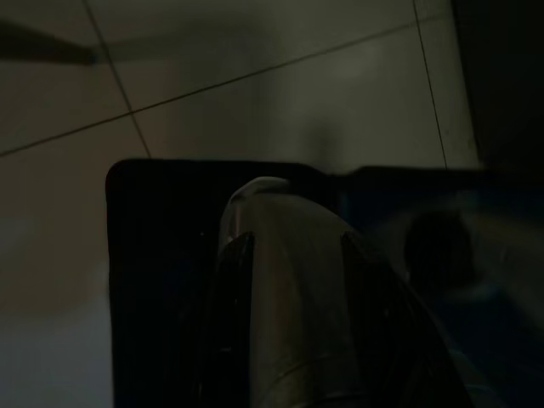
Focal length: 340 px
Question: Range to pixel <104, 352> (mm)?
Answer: It's about 543 mm away.

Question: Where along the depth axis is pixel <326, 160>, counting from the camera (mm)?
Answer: Maybe 598 mm.

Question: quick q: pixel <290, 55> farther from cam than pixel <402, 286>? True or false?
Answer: true

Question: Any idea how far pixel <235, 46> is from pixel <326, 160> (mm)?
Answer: 237 mm or so.

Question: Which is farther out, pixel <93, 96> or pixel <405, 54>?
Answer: Pixel <405, 54> is farther.

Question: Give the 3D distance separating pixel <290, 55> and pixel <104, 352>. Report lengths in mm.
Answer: 564 mm or so.

